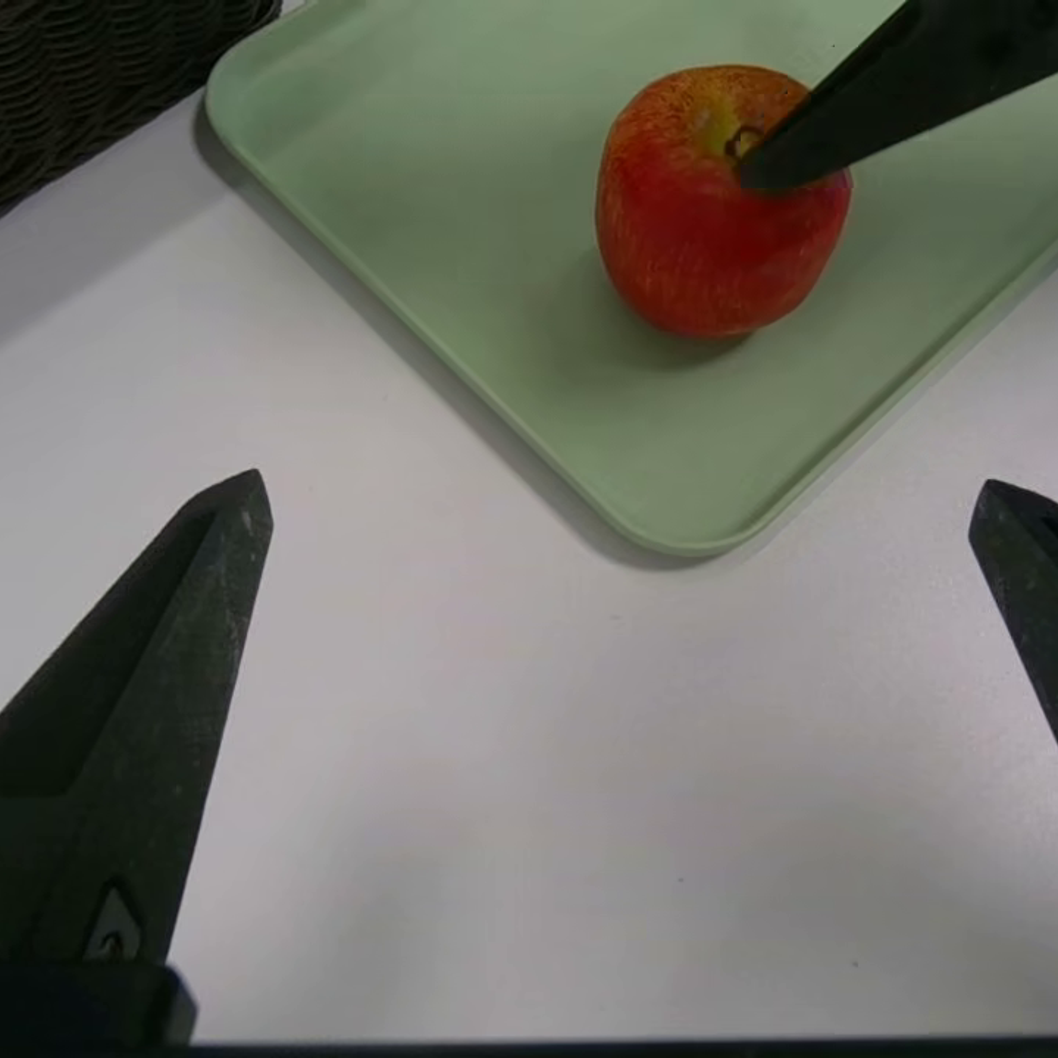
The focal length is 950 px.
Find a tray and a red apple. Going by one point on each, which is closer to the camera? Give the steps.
Tray: at (412, 112), depth ≈ 36.1 cm
Red apple: at (711, 247), depth ≈ 27.1 cm
Comparison: 27.1 < 36.1
Closer: red apple
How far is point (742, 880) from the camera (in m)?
0.263
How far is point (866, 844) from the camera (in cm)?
26.8
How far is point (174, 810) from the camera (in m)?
0.092
